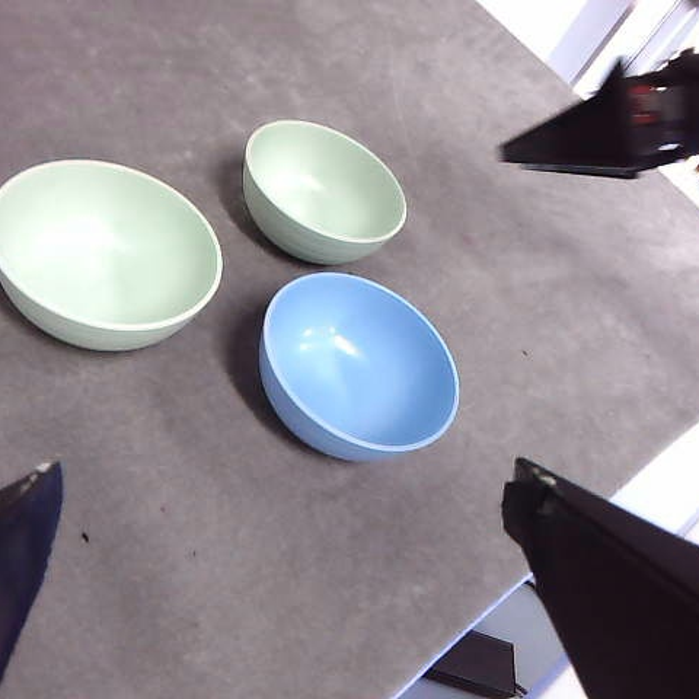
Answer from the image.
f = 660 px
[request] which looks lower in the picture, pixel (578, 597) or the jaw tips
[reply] In the picture, pixel (578, 597) appears lower than the jaw tips.
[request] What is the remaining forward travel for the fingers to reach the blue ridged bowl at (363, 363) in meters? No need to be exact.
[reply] Roughly 0.33 m ahead of the tips.
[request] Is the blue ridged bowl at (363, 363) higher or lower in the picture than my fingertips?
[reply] The blue ridged bowl at (363, 363) is higher in the picture.
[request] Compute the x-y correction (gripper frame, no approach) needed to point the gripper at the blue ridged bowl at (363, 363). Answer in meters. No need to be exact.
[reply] Move 0.05 m right and 0.10 m down.
